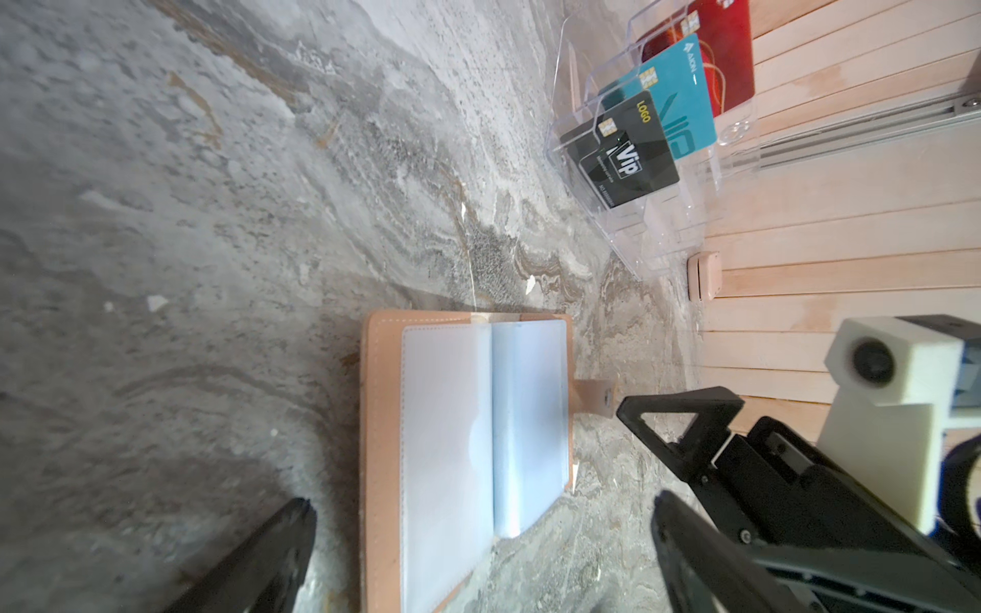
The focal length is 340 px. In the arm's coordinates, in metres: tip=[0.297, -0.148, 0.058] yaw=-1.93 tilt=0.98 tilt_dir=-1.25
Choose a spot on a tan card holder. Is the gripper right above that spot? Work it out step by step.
Tan card holder: at (446, 451)
Where the gripper would land: (416, 482)
Gap right in the picture ~ 0.015 m
Gap up in the picture ~ 0.007 m
Picture right, in the arm's axes = (cos(yaw), sin(yaw)) = (cos(-1.93), sin(-1.93)) = (-0.352, -0.936)
Picture up, in the arm's axes = (-sin(yaw), cos(yaw)) = (0.936, -0.352)
Move = gap right * picture right + gap up * picture up = 0.015 * (-0.352, -0.936) + 0.007 * (0.936, -0.352) = (0.001, -0.017) m
Target = tip + move = (0.297, -0.148) + (0.001, -0.017) = (0.298, -0.165) m
Length of the move = sqrt(0.001**2 + (-0.017)**2) = 0.017 m
Lined up (within 0.02 m)? 0.017 < 0.02, so yes
